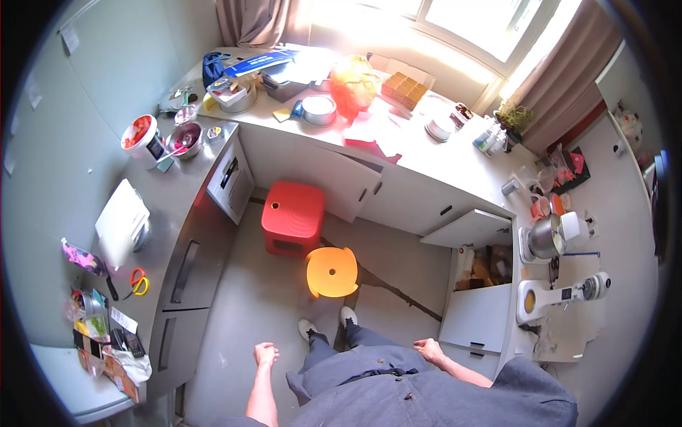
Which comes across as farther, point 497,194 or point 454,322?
point 454,322

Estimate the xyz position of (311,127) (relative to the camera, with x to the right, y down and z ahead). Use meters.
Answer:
(-0.112, -0.375, 0.976)

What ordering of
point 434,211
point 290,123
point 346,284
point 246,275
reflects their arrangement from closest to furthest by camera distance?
point 290,123 → point 346,284 → point 434,211 → point 246,275

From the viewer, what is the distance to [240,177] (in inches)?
46.53

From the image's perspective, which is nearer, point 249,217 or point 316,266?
point 316,266

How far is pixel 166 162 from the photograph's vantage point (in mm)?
785

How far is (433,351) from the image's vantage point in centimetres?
51.0

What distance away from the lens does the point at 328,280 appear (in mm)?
1047

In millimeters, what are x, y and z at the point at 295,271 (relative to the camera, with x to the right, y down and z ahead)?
(-272, 431, 1417)

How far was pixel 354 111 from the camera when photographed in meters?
0.960

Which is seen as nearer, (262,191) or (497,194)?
(497,194)

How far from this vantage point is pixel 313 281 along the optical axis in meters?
1.032

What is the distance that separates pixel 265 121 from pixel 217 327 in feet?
4.362

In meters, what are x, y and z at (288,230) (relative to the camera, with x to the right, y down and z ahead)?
(-0.233, 0.111, 1.056)

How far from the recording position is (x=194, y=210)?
31.07 inches

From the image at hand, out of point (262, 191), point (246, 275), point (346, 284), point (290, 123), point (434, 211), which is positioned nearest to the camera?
point (290, 123)

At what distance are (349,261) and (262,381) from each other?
2.437ft

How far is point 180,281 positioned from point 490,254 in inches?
81.26

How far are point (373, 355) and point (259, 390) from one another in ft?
1.024

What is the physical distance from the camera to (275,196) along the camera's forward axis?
1132mm

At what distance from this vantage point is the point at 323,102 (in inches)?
36.06

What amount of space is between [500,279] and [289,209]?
1582 millimetres

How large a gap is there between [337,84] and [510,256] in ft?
5.664
